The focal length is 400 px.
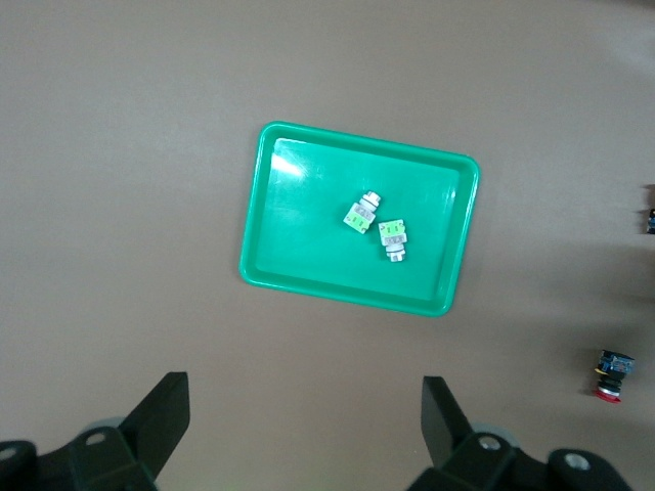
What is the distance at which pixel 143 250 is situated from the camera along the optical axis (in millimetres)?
636

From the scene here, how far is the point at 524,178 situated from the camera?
0.620m

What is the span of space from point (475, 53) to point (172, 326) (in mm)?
643

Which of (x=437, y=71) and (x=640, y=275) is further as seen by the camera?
(x=640, y=275)

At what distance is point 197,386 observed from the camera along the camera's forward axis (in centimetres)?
66.6

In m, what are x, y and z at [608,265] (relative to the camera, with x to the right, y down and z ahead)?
(0.451, 0.025, 0.638)

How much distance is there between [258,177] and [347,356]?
0.323 m

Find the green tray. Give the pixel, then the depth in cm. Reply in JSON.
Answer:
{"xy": [308, 235], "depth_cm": 63.3}

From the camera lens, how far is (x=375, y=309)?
64.8 cm

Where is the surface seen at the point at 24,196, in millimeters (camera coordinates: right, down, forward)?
(-487, -84, 625)

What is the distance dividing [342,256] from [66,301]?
460 mm

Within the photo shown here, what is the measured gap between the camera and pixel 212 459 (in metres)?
0.683

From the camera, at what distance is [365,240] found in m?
0.633

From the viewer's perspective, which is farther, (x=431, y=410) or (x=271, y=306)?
(x=271, y=306)

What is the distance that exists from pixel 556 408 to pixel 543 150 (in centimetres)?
43.2

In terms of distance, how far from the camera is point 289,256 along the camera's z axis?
0.638 metres

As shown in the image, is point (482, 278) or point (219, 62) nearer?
point (219, 62)

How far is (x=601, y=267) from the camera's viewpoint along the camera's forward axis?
0.639 meters
